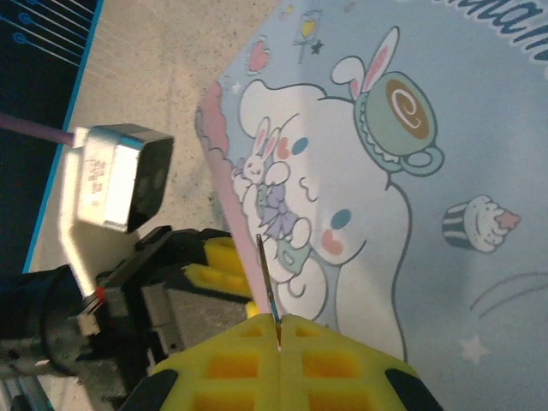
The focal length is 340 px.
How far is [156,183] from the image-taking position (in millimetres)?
160

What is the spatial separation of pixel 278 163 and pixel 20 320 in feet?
0.488

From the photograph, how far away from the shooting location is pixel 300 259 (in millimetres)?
121

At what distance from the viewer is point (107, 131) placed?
135 mm

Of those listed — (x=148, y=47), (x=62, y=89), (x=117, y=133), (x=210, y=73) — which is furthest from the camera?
(x=62, y=89)

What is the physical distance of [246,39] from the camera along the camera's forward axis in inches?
11.60

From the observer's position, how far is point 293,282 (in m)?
0.121

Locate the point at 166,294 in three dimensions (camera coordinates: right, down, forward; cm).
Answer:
(-4.5, 3.6, 13.8)

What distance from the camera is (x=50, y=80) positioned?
633 millimetres

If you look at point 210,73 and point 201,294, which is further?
point 210,73

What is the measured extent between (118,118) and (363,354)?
0.471 metres

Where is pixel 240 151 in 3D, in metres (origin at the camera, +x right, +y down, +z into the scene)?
(-0.016, -0.026, 0.153)

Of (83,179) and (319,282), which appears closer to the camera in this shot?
(319,282)

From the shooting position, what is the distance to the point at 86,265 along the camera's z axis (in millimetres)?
148

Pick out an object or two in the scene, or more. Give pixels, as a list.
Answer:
- tin (412, 215)
- key (267, 282)

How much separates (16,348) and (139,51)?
40.6 cm

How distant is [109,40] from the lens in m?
0.550
